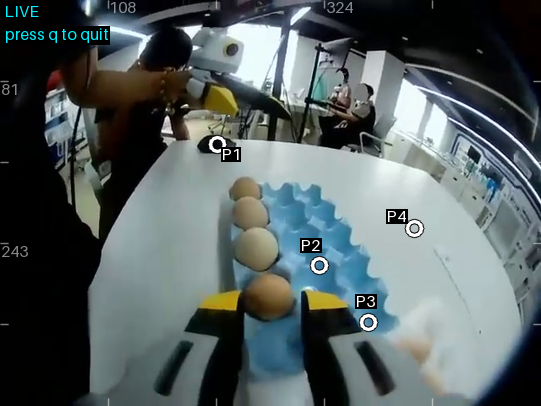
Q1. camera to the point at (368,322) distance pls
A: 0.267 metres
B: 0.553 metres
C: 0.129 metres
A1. C

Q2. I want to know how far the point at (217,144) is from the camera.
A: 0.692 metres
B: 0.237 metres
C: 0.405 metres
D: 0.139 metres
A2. C

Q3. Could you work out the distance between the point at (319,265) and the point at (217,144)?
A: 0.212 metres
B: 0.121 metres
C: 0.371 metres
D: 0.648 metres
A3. C

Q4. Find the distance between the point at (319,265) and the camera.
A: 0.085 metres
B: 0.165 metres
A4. B

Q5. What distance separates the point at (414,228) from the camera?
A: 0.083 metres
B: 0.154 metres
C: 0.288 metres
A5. C

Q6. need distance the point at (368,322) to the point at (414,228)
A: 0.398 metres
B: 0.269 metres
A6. B

